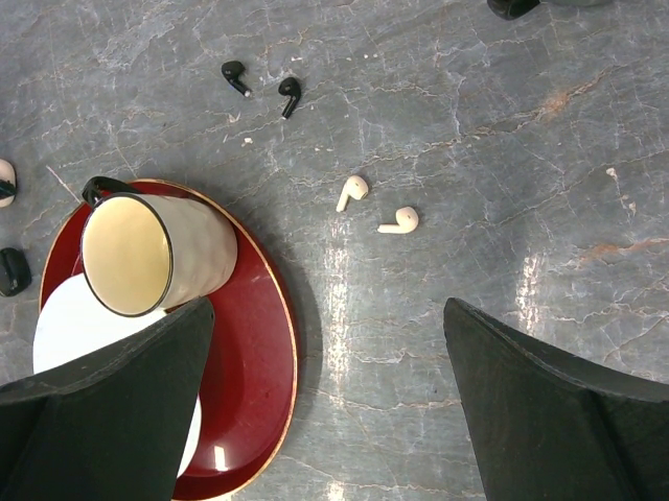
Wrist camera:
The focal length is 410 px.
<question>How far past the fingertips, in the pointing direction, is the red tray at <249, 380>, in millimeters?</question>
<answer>67</answer>
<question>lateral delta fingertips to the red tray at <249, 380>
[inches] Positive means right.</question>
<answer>-2.8</answer>
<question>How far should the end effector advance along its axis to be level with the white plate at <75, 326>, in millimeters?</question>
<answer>123</answer>
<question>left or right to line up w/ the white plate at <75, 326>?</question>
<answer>left</answer>
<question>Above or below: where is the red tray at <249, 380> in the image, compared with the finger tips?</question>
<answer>below</answer>
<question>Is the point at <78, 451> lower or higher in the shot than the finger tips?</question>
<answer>lower</answer>
